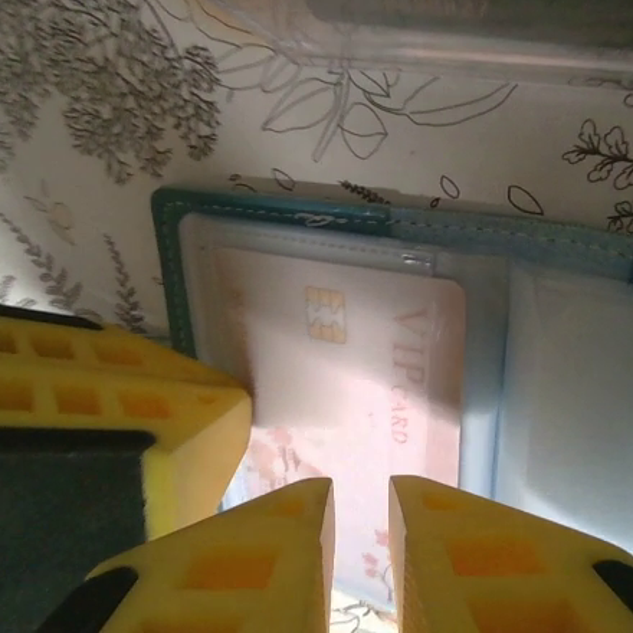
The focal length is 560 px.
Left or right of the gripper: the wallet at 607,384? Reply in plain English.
In the photo, the wallet at 607,384 is found to the right of the gripper.
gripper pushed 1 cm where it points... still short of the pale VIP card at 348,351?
Yes
